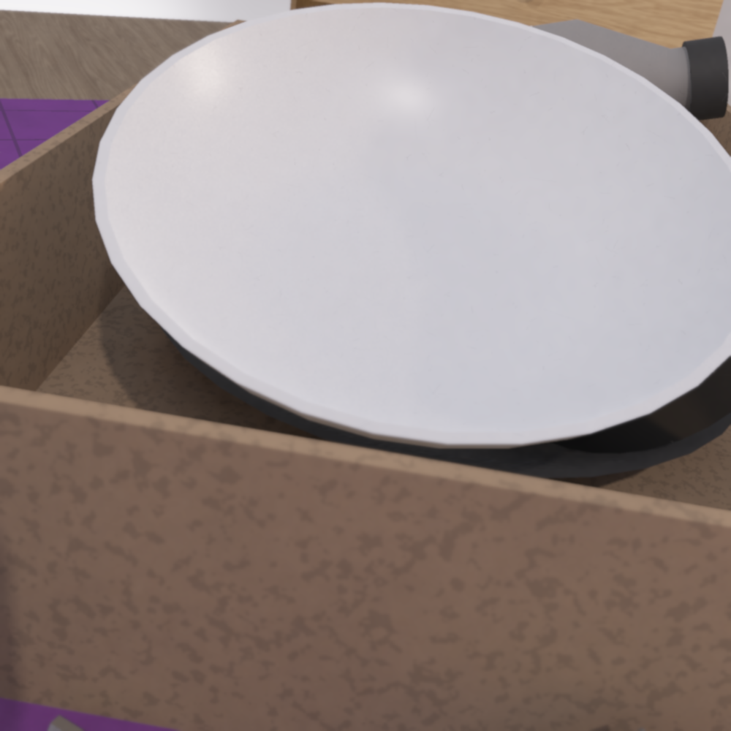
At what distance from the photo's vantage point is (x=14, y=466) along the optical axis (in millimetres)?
156

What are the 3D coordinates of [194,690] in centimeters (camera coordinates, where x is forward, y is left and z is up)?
(17.9, 3.4, -6.5)

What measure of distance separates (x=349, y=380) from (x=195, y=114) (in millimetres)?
99

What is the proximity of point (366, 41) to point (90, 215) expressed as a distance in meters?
0.110

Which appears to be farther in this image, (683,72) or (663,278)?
(683,72)

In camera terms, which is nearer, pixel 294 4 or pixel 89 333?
pixel 89 333

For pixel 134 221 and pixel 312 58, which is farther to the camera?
pixel 312 58

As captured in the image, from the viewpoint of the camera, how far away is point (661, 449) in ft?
0.841

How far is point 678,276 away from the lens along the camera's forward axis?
0.253 m

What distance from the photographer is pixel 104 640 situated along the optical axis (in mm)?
175

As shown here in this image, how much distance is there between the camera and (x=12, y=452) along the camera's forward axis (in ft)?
0.507

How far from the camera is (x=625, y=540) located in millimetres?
149

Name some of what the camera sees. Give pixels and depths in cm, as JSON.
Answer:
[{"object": "bowl", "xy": [422, 224], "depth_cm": 28.3}]

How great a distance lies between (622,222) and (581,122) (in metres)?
0.040

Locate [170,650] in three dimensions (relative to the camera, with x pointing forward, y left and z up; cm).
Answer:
(17.4, 3.8, -5.6)

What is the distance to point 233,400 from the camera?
29.0 cm

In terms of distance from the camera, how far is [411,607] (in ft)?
0.531

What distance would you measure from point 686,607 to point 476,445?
53 mm
